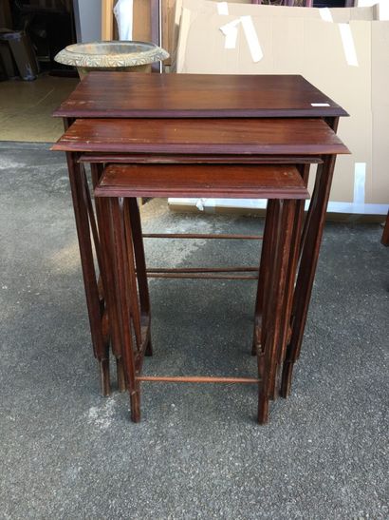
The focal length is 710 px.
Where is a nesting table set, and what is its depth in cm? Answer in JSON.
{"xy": [198, 166], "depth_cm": 121.0}
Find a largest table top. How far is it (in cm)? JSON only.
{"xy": [195, 95], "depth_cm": 137.4}
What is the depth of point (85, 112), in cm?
125.6
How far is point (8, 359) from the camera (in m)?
1.619
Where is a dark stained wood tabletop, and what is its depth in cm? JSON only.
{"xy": [203, 138], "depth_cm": 119.4}
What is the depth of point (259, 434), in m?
1.431
